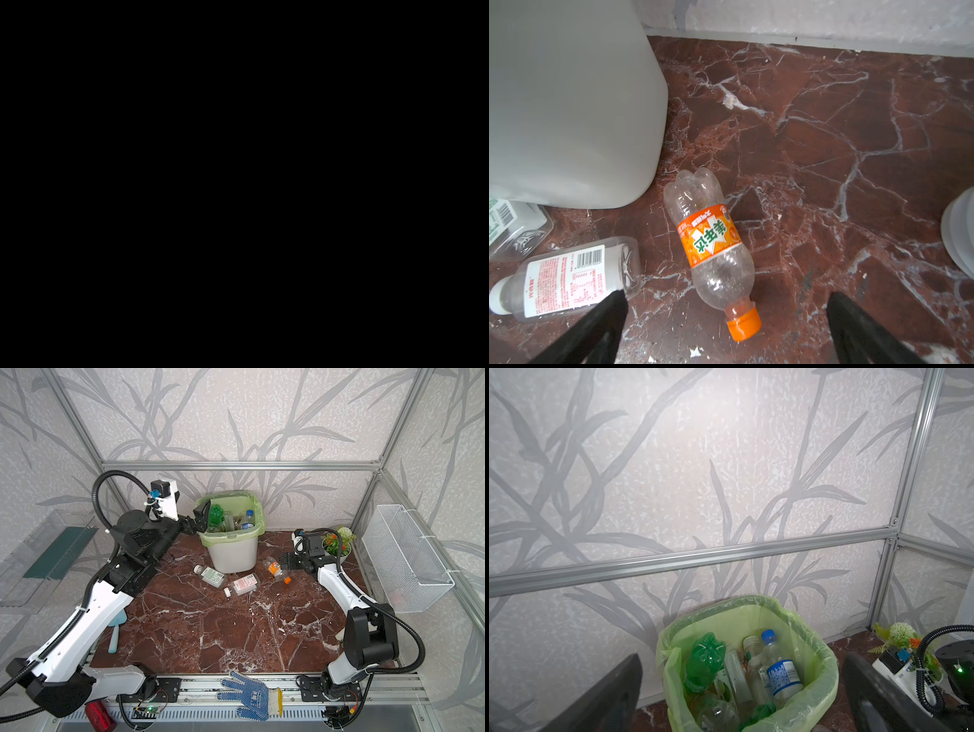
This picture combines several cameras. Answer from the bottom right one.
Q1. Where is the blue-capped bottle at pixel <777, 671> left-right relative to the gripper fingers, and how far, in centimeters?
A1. 7.0 centimeters right

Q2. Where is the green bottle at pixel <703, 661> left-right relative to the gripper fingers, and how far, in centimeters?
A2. 6.2 centimeters left

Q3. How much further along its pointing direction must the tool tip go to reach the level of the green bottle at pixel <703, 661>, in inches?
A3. ~6.7 inches

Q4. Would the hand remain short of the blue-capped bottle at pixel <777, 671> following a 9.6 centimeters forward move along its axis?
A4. yes

